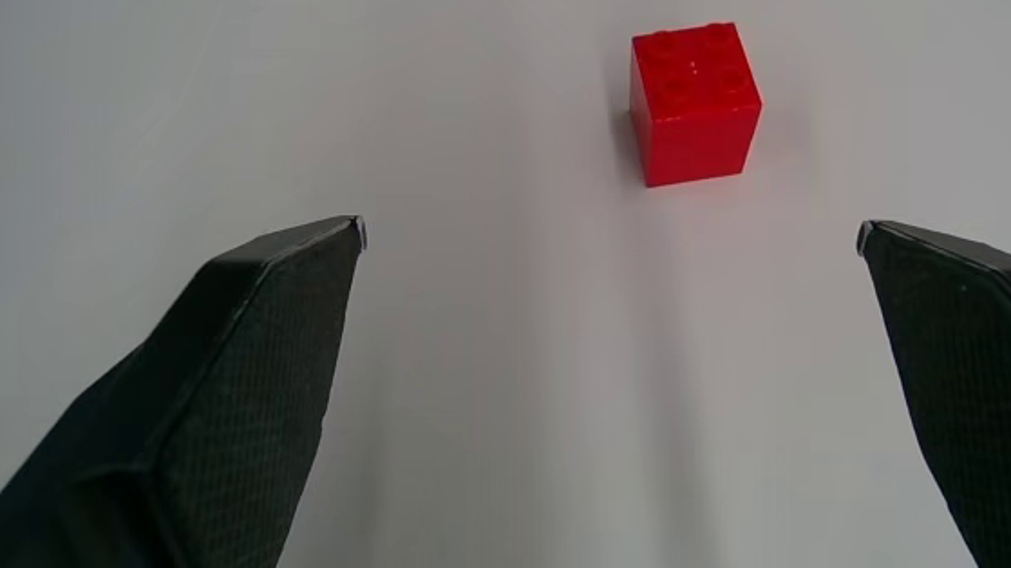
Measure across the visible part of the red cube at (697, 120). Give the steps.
True size: about 4.6 cm
Edges: (685, 29), (706, 179)
Size in pixels = sqrt((706 - 685)^2 + (179 - 29)^2) = 151 px
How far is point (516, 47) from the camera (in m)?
0.255
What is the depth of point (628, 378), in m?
0.198
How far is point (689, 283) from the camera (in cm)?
21.0
